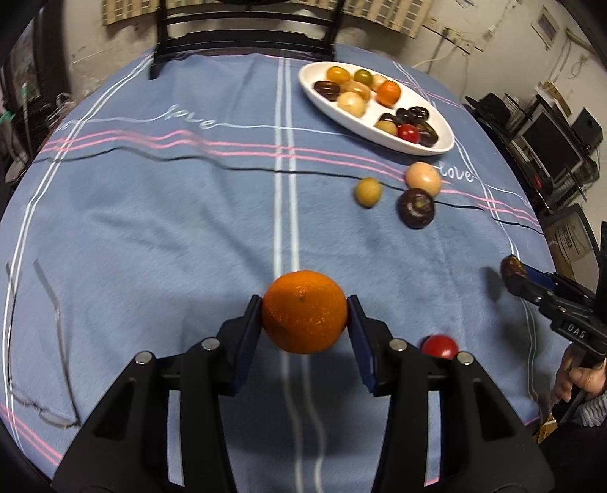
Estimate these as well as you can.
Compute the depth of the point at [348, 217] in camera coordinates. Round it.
I'd say 20 centimeters.
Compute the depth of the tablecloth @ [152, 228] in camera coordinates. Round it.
I'd say 15 centimeters.
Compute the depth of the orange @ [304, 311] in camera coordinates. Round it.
I'd say 10 centimeters.
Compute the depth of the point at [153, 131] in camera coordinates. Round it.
I'd say 20 centimeters.
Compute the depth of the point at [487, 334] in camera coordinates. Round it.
I'd say 17 centimeters.
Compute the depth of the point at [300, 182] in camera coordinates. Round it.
I'd say 21 centimeters.
